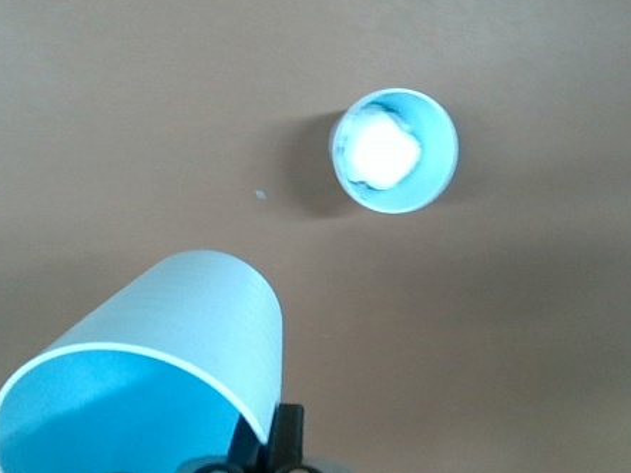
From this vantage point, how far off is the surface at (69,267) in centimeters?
41.4
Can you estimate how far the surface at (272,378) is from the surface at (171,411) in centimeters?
6.3
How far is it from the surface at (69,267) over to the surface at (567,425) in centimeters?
45.3
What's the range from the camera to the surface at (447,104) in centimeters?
42.3
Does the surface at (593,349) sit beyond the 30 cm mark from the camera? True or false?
true
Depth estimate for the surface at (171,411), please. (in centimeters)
20.7
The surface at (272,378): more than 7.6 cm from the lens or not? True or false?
true
